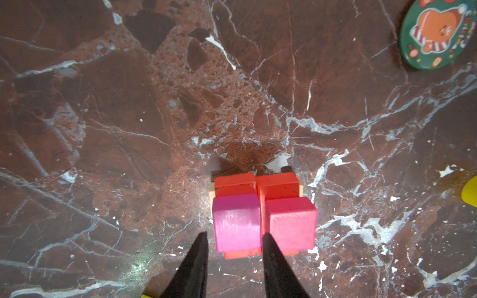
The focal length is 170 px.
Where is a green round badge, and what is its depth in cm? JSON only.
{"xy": [428, 33], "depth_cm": 11.4}
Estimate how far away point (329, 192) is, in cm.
15.3
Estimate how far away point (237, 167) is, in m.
0.142
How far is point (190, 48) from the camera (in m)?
0.116
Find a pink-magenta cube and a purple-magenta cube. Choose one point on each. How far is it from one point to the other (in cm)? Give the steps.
Pink-magenta cube: pixel (290, 213), depth ≈ 10.4 cm
Purple-magenta cube: pixel (236, 210), depth ≈ 10.3 cm
Gap across the image ≈ 3.4 cm
Depth gap = 10.4 - 10.3 = 0.1 cm
Distance = sqrt(gap across the image^2 + depth gap^2) = sqrt(3.4^2 + 0.1^2) = 3.4 cm
